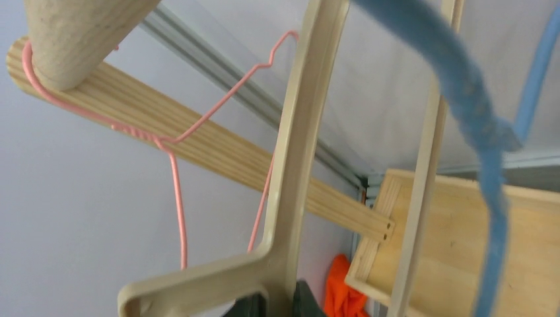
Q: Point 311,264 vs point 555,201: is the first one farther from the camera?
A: Yes.
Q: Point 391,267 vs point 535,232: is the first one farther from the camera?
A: Yes.
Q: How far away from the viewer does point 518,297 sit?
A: About 372 mm.
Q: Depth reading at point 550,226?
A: About 374 mm.
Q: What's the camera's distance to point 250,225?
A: About 449 mm.
